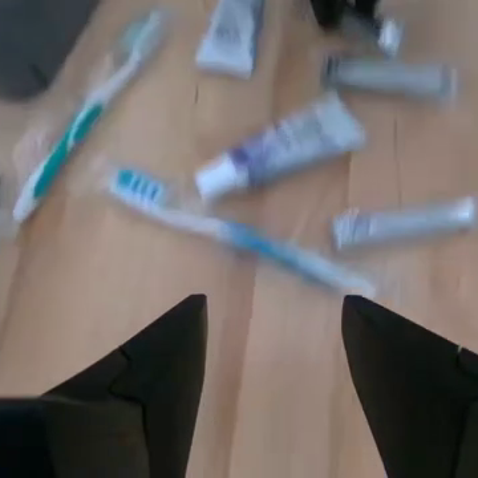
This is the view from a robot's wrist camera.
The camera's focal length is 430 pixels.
[request] Relative to my fingertips, how far to the side is the teal-and-white toothbrush at (x=142, y=39) in cm?
[reply] 7.3 to the left
[request] Report the distance the teal-and-white toothbrush at (x=142, y=39) lies ahead of the fingertips along the gripper's heading. Report lengths in cm. Number only.
[reply] 20.8
[request] Is it an upward or downward move in the gripper's image to point at the teal-and-white toothbrush at (x=142, y=39)?
[reply] up
